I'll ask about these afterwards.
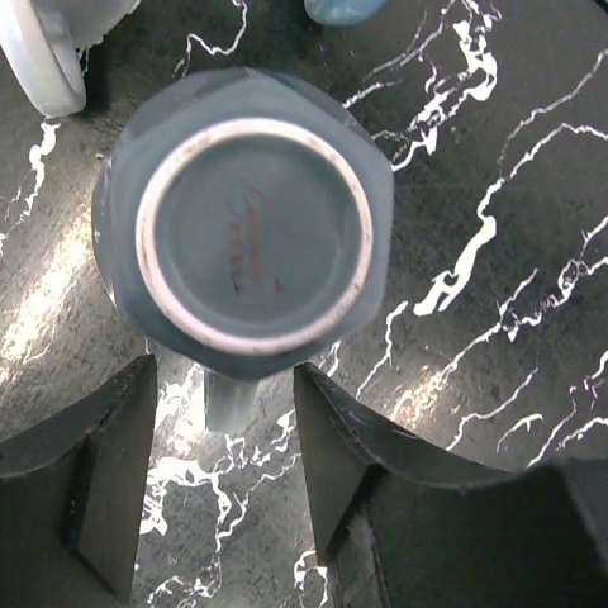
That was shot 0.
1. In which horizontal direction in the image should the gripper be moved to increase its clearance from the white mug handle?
right
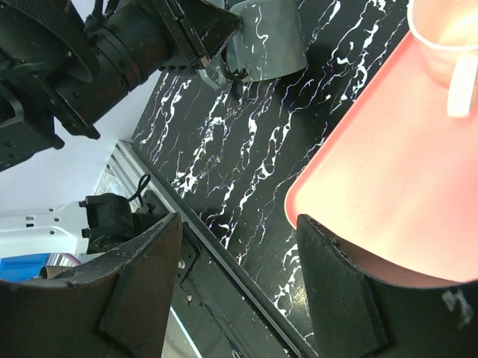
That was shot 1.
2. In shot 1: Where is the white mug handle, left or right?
right
